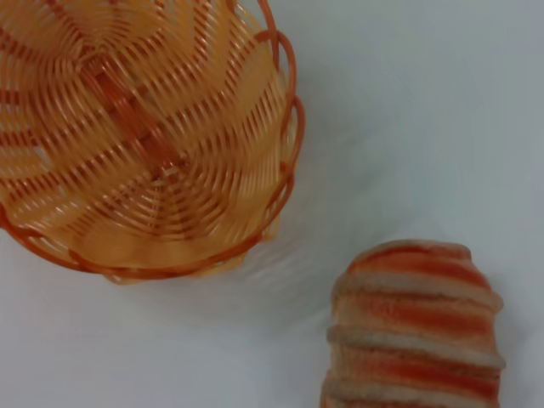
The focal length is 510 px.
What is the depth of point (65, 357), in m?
0.21
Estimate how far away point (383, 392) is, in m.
0.16
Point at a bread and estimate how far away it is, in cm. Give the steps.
Position in the image: (412, 327)
Edges: (332, 324), (495, 324)
Size in pixels = 495 − 332 = 163 px
Actual size ≈ 5.5 cm
Distance = focal length × actual size / size in pixels = 510 × 5.5 / 163 = 17.2 cm
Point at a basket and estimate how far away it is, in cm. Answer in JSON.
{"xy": [145, 136], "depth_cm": 22.8}
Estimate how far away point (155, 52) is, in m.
0.24
